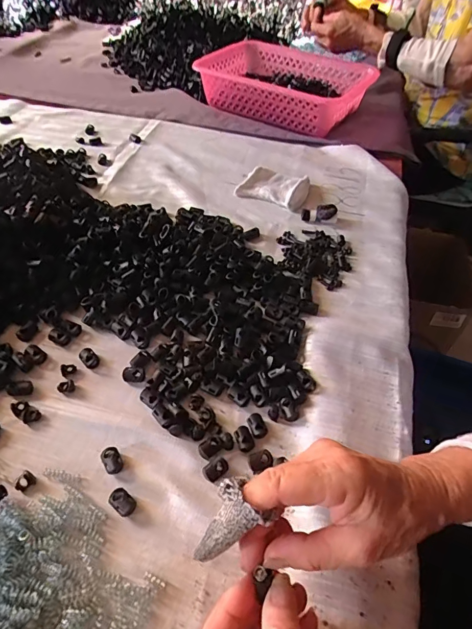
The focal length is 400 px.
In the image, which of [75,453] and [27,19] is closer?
[75,453]

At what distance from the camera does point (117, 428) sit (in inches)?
13.64

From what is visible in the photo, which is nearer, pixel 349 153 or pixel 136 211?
pixel 136 211

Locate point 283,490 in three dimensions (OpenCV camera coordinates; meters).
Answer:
(0.026, 0.095, 0.219)

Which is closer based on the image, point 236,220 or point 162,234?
point 162,234

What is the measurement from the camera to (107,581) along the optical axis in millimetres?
274

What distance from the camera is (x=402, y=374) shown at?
0.395m

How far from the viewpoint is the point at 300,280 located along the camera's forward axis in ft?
1.514

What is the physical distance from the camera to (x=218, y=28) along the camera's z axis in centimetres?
91.4

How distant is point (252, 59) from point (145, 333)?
2.080 ft

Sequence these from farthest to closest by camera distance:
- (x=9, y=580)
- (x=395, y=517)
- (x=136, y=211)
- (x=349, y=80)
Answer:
(x=349, y=80), (x=136, y=211), (x=9, y=580), (x=395, y=517)

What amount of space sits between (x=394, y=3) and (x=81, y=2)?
2.559 feet

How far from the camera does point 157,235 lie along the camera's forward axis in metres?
0.487

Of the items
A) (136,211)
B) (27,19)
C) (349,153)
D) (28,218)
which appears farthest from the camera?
(27,19)

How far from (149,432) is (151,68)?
0.783 metres

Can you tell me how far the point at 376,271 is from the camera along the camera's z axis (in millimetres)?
476

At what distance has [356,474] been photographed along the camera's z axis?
8.73 inches

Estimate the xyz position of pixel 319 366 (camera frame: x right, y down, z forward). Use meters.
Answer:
(0.081, 0.051, 0.395)

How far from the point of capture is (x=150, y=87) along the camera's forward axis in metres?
0.810

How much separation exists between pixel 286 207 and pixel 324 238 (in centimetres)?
8.0

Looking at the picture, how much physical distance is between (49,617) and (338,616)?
0.186m

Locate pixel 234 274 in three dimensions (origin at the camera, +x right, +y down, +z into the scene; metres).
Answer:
(-0.002, -0.045, 0.454)

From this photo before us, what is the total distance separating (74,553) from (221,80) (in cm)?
70.7
